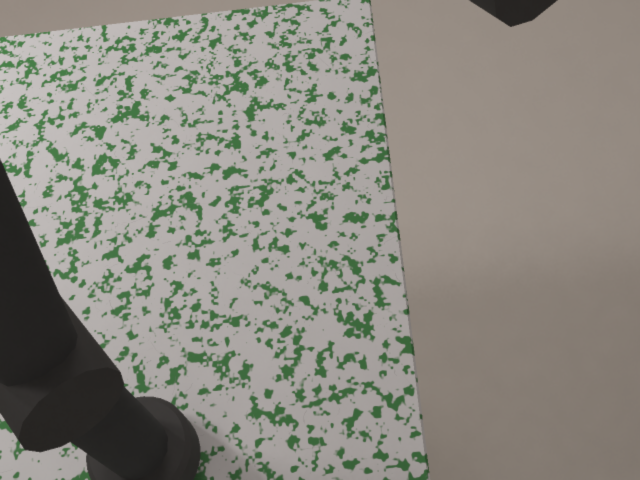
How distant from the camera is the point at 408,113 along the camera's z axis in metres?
1.825

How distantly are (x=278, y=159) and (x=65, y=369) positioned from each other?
370 millimetres

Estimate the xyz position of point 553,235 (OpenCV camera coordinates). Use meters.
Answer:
(0.502, -0.010, 1.620)

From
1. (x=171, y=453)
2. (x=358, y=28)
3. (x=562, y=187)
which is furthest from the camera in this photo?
(x=562, y=187)

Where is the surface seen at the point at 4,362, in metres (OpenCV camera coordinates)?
(-0.147, 0.057, 0.352)

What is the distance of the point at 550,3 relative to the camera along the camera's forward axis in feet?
0.846

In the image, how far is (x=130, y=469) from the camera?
0.512 m

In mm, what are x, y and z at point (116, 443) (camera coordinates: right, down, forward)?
(-126, 126, 468)

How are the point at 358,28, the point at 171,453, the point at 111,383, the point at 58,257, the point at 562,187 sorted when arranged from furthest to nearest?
1. the point at 562,187
2. the point at 358,28
3. the point at 58,257
4. the point at 171,453
5. the point at 111,383

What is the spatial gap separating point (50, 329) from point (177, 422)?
22.0 cm

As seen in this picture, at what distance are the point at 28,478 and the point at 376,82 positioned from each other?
466 millimetres

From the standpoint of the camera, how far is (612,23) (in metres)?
1.903

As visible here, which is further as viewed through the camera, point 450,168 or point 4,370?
point 450,168

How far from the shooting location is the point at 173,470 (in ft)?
1.751

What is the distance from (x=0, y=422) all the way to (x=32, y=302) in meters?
0.324

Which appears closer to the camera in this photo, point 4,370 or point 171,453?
point 4,370

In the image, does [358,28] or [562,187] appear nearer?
[358,28]

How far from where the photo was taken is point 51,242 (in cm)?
68.3

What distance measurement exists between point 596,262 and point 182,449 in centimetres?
124.4

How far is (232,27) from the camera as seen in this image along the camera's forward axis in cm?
79.7

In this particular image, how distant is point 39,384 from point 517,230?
1.391 m

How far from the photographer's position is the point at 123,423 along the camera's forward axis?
1.517ft

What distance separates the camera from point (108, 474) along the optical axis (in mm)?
537
